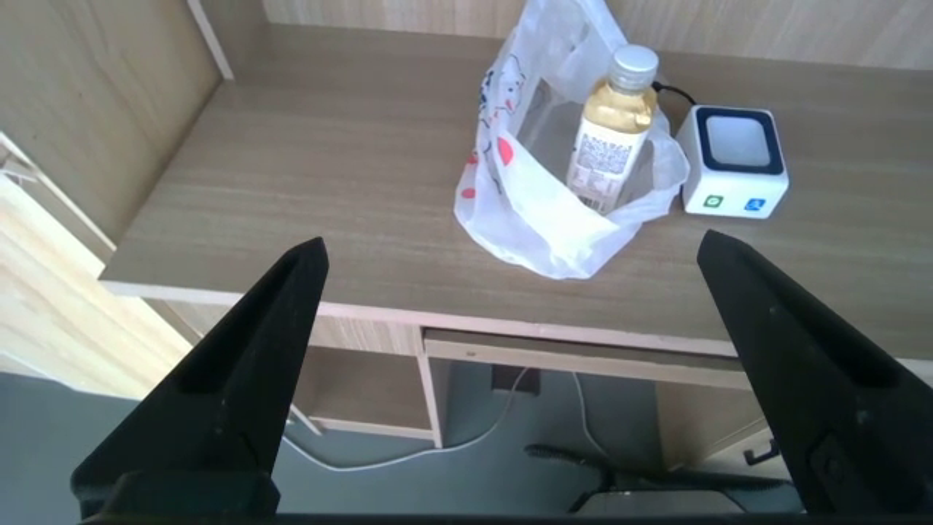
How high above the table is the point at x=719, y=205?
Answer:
1.9 cm
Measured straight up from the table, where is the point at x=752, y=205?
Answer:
2.3 cm
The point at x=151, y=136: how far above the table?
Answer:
2.3 cm
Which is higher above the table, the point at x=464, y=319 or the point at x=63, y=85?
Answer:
The point at x=63, y=85
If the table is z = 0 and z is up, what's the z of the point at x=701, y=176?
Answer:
5.0 cm
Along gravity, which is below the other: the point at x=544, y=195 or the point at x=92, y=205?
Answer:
The point at x=92, y=205
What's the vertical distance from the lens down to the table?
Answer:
40.7 cm
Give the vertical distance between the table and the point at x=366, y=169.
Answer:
0.0 cm
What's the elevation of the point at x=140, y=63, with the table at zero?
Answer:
8.6 cm
